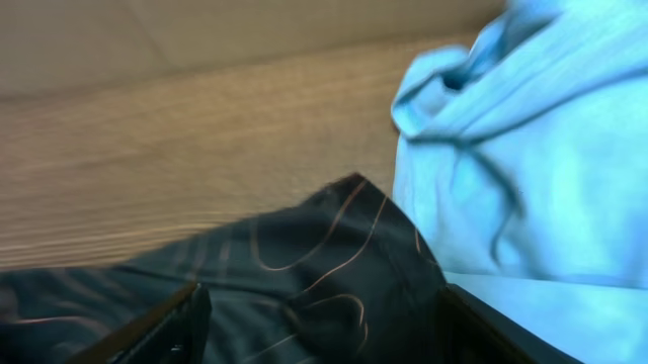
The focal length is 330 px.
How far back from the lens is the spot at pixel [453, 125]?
168 millimeters
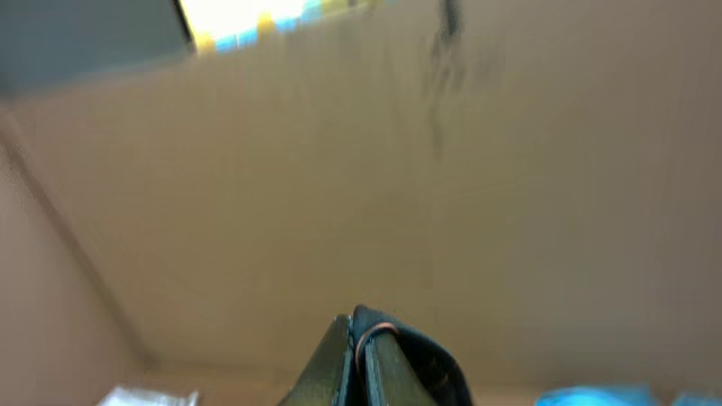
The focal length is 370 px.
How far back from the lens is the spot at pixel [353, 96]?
559 millimeters
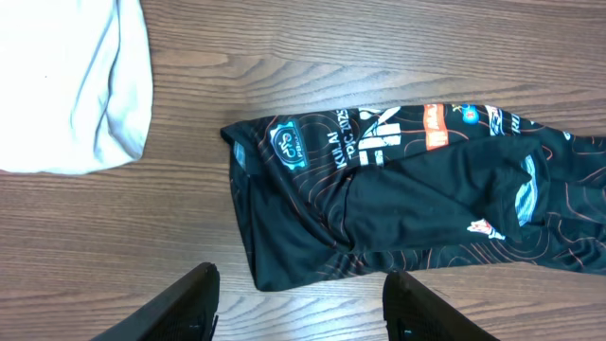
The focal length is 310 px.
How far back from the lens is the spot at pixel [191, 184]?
353 millimeters
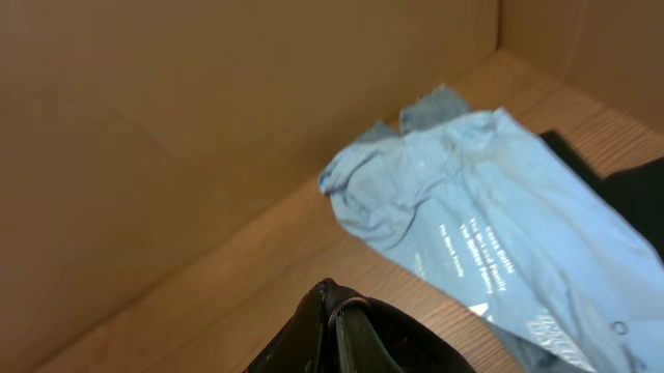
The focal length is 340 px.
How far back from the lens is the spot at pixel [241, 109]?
561 millimeters
